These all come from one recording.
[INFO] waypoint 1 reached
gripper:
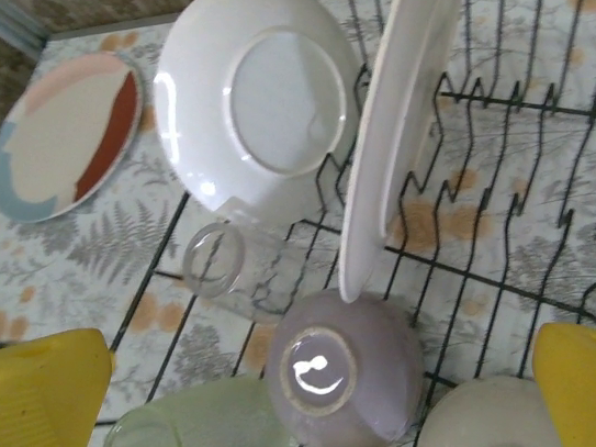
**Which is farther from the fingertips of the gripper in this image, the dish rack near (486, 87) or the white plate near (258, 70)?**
the dish rack

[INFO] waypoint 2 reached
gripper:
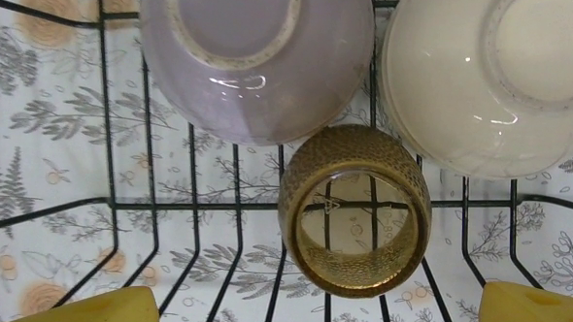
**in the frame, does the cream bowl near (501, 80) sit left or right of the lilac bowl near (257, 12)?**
right

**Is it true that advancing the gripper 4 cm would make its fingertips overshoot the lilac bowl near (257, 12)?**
no

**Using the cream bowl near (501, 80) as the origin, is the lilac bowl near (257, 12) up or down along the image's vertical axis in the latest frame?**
up

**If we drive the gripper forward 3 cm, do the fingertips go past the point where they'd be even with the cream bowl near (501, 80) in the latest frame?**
no

